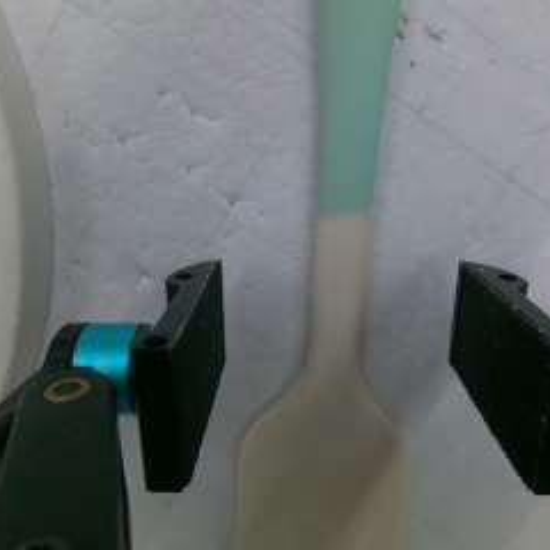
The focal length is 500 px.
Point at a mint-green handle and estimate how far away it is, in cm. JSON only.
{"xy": [356, 37], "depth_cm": 9.8}
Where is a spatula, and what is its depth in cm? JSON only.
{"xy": [321, 498], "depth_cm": 12.1}
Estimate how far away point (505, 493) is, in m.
0.124
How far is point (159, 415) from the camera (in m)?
0.068
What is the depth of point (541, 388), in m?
0.067
